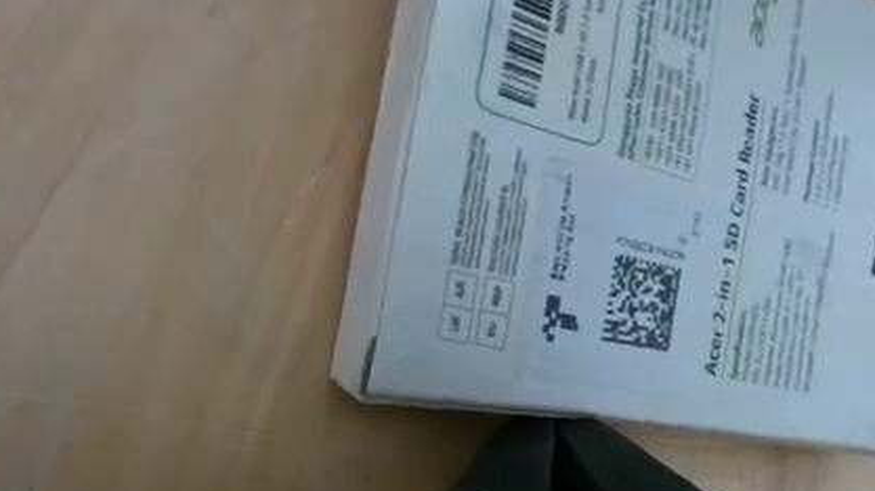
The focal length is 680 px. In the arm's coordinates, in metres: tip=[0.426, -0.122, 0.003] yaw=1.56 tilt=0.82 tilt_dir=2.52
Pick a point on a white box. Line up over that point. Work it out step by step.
White box: pixel (651, 233)
Going straight down, the gripper lands at: (544, 419)
Error right in the picture ≈ 0.001 m
Error up in the picture ≈ 0.024 m
Picture right, in the arm's axes = (cos(yaw), sin(yaw)) = (cos(1.56), sin(1.56)) = (0.011, 1.000)
Picture up, in the arm's axes = (-sin(yaw), cos(yaw)) = (-1.000, 0.011)
Move = error right · picture right + error up · picture up = 0.001 · (0.011, 1.000) + 0.024 · (-1.000, 0.011) = (-0.024, 0.001) m
Target = tip + move = (0.426, -0.122) + (-0.024, 0.001) = (0.402, -0.121) m
Length of the move = √((-0.024)² + 0.001²) = 0.024 m
Lined up before moving (within 0.02 m)? 0.024 ≥ 0.02, so no
